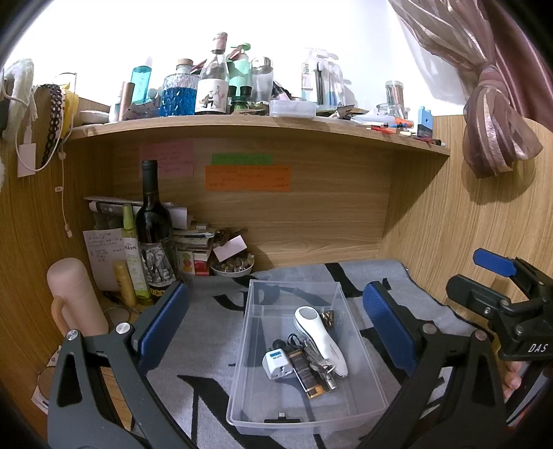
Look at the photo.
<question>What's the camera's distance to the wine bottle @ column 152, row 228?
[a] 52 cm
[b] 31 cm
[c] 18 cm</question>
<answer>b</answer>
<question>Distance from camera to the green spray bottle @ column 133, row 252 minus distance to the white plug adapter @ column 278, row 364: what is it?
[a] 10 cm
[b] 20 cm
[c] 5 cm</question>
<answer>a</answer>
<question>Which one is deeper in the image, the point at column 156, row 229 or the point at column 256, row 153?
[a] the point at column 256, row 153
[b] the point at column 156, row 229</question>
<answer>a</answer>
<question>What distance separates the wooden shelf @ column 242, row 126 from the wine bottle @ column 152, row 228?
[a] 22 cm
[b] 10 cm</question>
<answer>a</answer>
